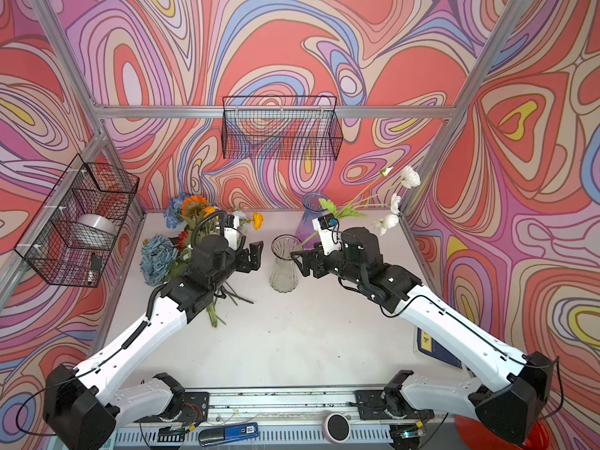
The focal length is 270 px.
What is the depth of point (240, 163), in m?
1.107
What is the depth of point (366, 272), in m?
0.548
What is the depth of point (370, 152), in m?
1.072
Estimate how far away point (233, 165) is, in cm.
111.3
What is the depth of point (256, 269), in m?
0.679
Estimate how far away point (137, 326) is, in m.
0.470
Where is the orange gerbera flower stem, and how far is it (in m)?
(191, 205), 0.995 m
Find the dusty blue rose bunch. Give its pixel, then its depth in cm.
(158, 255), 90.9 cm
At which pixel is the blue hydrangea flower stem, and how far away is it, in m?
(172, 213), 1.126 m
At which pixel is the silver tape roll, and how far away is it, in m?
(92, 230), 0.708 m
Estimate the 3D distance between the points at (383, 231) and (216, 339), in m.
0.599
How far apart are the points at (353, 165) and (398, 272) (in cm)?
69.8
